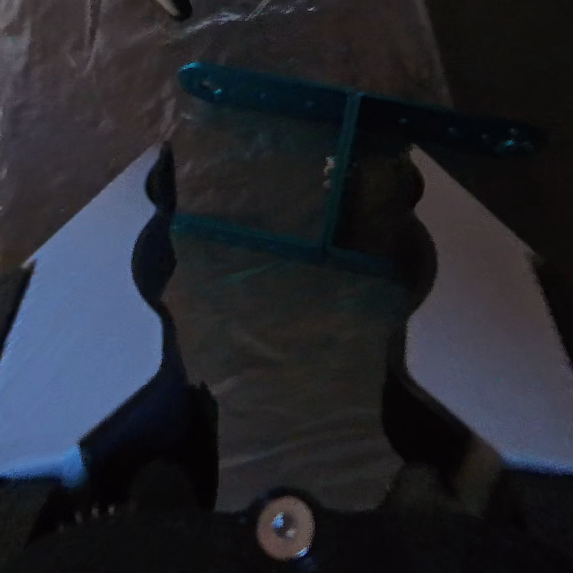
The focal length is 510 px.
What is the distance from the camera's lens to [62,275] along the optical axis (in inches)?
3.53

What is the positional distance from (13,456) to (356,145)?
0.150 metres

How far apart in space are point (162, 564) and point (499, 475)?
4.0cm

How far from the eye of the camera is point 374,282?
17.7cm

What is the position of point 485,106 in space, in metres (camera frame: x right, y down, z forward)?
(0.076, -0.069, 0.184)

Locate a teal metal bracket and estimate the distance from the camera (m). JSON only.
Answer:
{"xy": [344, 107], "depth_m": 0.171}

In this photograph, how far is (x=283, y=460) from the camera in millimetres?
170

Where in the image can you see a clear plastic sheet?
(79, 60)

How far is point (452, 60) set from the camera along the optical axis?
0.188 m

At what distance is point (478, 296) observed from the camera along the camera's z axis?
8.5 cm

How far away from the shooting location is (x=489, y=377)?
0.074m

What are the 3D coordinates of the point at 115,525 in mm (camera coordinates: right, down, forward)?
(-17, 23, 57)

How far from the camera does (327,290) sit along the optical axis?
0.581 feet

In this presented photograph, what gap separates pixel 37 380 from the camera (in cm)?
7.4
